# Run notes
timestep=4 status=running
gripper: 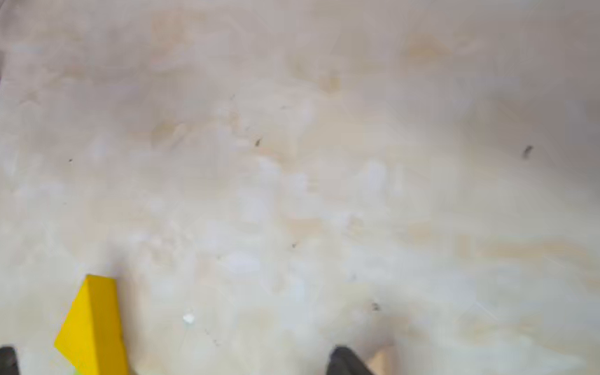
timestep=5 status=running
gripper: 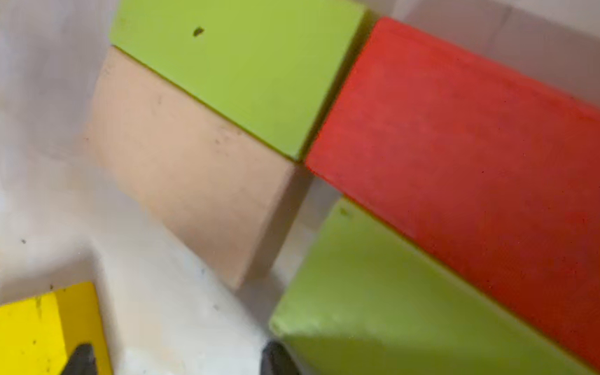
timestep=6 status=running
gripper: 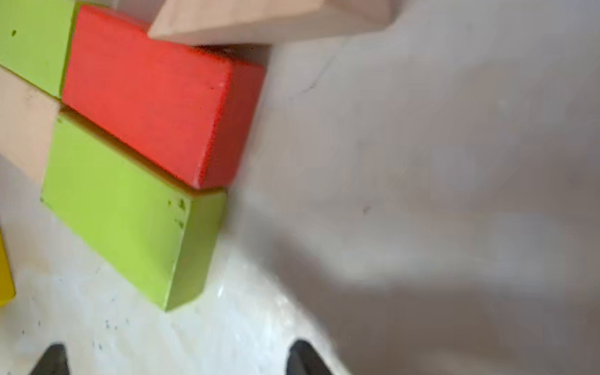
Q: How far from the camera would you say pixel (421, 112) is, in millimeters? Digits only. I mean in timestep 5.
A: 85
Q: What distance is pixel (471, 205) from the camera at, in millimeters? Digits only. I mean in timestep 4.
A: 253
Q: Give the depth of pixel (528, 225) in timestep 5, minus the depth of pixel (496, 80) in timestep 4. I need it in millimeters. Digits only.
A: -180
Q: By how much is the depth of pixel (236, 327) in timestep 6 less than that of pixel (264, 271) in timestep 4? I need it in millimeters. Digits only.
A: 142
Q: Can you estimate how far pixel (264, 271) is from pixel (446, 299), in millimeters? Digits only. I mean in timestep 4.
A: 84
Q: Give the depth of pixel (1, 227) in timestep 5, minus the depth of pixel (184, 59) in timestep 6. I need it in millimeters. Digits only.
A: 55
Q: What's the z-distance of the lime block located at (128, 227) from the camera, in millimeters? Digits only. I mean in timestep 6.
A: 122
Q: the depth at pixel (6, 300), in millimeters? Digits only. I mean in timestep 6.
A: 177
